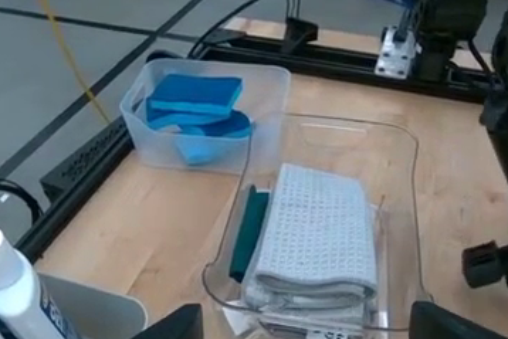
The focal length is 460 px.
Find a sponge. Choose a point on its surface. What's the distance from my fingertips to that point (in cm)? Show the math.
Where the fingertips would meet: at (303, 317), depth ≈ 11.0 cm
Sponge: at (192, 95), depth ≈ 57.8 cm
Forward = object depth − fingertip depth = 57.8 − 11.0 = 46.8 cm
Right of the fingertips ≈ -9.6 cm
Down from the fingertips ≈ -19.7 cm
Total distance = √(forward² + right² + down²) = √(46.8² + (-9.6)² + (-19.7)²) = 51.7 cm
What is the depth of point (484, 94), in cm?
68.7
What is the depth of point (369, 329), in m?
0.379
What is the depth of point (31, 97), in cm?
231.2
